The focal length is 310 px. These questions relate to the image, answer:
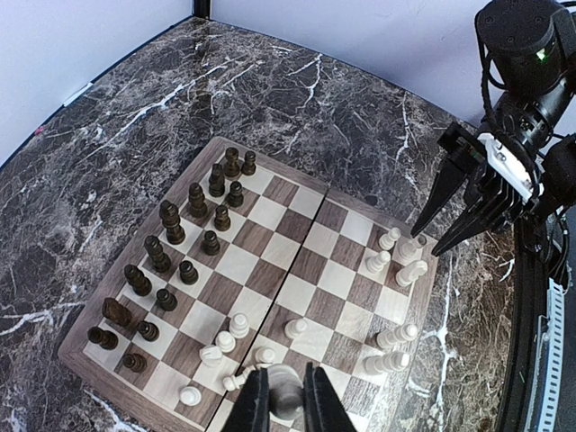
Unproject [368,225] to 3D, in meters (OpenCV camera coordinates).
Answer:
(0.092, 0.008, 0.313)

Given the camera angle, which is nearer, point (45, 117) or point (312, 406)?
point (312, 406)

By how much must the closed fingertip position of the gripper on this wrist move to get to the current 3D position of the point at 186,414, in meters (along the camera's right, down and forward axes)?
(-0.075, 0.099, 0.107)

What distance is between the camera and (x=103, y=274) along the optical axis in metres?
0.269

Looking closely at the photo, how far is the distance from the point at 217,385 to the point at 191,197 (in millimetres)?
160

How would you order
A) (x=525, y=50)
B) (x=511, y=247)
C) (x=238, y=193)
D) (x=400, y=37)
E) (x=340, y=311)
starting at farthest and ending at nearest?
1. (x=400, y=37)
2. (x=511, y=247)
3. (x=238, y=193)
4. (x=340, y=311)
5. (x=525, y=50)

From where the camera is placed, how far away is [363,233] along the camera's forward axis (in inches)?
12.10

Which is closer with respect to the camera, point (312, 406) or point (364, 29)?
point (312, 406)

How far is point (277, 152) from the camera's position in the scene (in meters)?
0.379

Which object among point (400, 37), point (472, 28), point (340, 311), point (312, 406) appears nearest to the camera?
point (312, 406)

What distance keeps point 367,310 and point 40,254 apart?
1.127 feet

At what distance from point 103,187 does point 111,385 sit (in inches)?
8.57

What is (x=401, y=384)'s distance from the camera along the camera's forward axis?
0.771 ft

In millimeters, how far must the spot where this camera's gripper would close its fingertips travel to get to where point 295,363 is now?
157

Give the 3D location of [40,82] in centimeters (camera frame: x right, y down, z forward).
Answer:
(-36.3, -20.4, 33.7)

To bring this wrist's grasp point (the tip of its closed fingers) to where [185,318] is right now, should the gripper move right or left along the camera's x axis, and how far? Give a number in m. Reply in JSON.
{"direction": "left", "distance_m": 0.081}

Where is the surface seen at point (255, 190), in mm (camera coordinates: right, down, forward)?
(-26, -28, 314)

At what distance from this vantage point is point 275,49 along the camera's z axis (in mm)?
512

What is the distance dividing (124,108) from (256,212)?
263 mm

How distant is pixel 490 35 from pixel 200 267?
11.67 inches

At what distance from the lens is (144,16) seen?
1.544 feet

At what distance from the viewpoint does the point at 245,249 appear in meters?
0.280

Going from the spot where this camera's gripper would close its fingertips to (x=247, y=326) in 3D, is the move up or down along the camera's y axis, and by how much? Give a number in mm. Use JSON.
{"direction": "down", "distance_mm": 32}

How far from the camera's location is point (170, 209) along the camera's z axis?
232 mm

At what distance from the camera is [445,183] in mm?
226

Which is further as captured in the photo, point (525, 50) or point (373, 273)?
point (373, 273)

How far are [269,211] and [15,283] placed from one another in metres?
0.291
